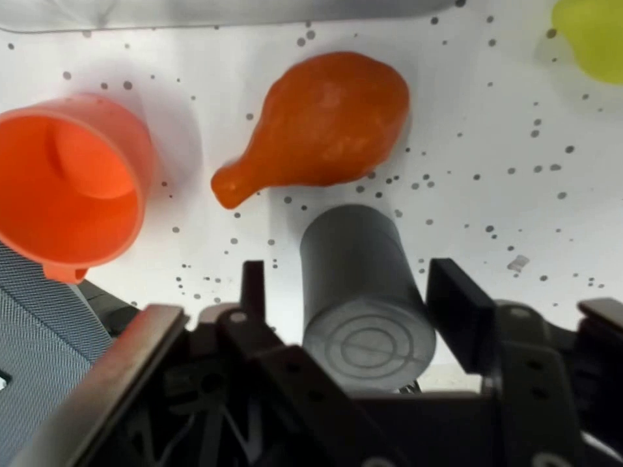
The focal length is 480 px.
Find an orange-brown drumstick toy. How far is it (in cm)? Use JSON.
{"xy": [330, 122], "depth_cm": 15.1}
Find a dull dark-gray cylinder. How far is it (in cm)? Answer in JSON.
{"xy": [353, 266], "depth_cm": 16.1}
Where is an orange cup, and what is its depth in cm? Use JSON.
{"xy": [58, 187], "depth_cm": 19.0}
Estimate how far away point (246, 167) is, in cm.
17.2
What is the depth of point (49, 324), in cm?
38.7
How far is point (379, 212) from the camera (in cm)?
19.8
